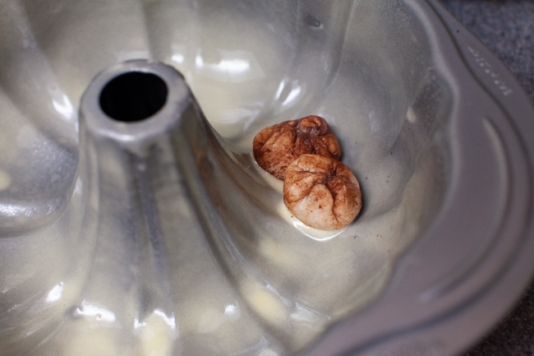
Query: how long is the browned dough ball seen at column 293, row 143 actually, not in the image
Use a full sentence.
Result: Physically, the browned dough ball seen at column 293, row 143 is about 3.8 cm in length.
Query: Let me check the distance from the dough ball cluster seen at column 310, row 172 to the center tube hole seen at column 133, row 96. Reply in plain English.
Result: Straight-line distance, the dough ball cluster seen at column 310, row 172 to the center tube hole seen at column 133, row 96: 8.8 cm.
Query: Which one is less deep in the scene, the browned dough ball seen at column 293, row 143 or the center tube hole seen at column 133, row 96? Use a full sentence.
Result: Between the center tube hole seen at column 133, row 96 and the browned dough ball seen at column 293, row 143, the nearer to the camera turns out to be the center tube hole.
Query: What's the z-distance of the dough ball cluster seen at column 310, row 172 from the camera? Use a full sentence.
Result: In this image, the depth of the dough ball cluster seen at column 310, row 172 is roughly 39.6 cm.
